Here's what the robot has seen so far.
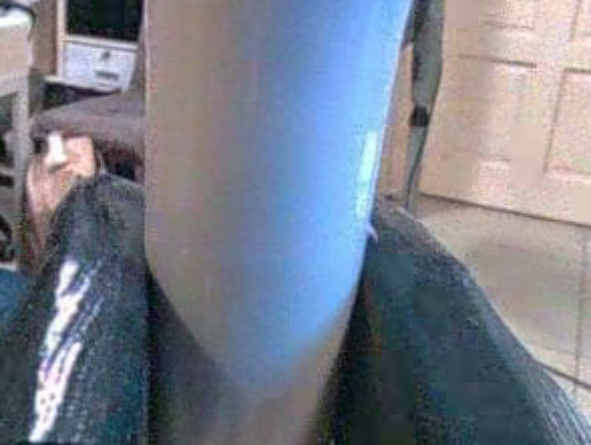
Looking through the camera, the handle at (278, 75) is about 6.3 centimetres away.
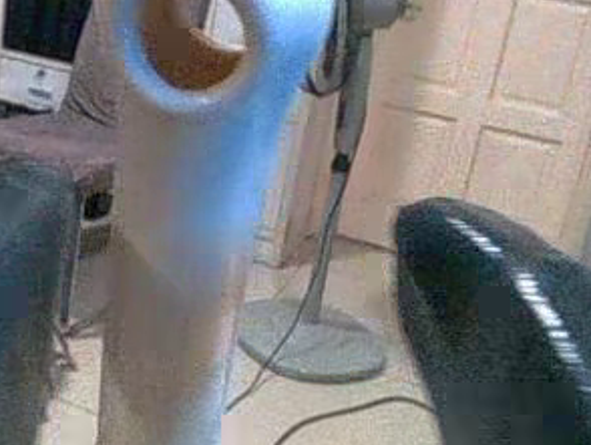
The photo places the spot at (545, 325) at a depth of 7.6 centimetres.
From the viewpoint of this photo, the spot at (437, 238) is 9.5 centimetres away.
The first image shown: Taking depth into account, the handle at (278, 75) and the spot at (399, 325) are 2.5 centimetres apart.
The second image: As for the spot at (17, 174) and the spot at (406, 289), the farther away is the spot at (406, 289).
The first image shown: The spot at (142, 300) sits 7.2 centimetres from the camera.
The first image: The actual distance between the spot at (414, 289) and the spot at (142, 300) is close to 2.5 centimetres.
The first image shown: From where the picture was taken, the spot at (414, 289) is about 7.7 centimetres away.
